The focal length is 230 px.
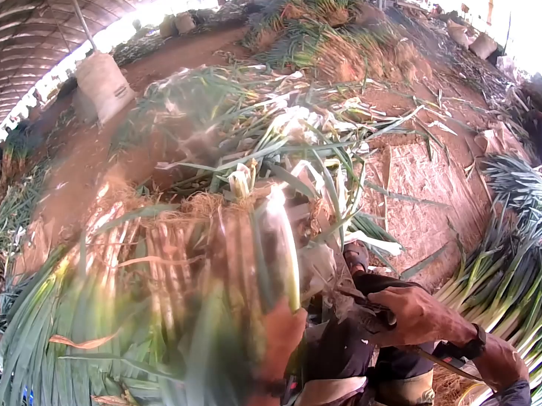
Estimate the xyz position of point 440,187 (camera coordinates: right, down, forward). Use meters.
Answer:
(0.851, -0.088, 0.924)

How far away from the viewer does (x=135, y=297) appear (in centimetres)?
46.3

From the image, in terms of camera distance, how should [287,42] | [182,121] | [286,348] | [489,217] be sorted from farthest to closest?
1. [287,42]
2. [182,121]
3. [489,217]
4. [286,348]

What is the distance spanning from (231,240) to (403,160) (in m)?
0.989

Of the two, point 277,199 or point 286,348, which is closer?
point 286,348

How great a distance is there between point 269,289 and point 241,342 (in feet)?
0.472

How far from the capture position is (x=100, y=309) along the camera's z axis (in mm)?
416

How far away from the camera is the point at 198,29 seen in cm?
392.4

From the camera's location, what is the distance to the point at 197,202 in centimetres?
71.0

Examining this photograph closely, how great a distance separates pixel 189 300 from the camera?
19.35 inches

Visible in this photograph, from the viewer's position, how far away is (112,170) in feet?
4.647

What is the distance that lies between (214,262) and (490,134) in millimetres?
1734

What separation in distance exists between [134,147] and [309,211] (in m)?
1.482

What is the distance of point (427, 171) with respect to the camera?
99.1 cm

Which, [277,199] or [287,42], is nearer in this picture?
[277,199]

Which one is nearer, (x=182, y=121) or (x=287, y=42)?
(x=182, y=121)

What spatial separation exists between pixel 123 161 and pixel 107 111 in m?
0.954

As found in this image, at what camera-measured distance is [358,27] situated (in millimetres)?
1610

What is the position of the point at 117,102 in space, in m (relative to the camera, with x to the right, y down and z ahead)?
(-1.553, -1.056, 1.811)

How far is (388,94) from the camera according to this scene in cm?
141.0

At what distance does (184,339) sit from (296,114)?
1225mm

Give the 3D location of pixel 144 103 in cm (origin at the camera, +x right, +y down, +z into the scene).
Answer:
(-105.3, -85.6, 158.7)

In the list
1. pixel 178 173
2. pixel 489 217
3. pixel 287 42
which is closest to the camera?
pixel 489 217
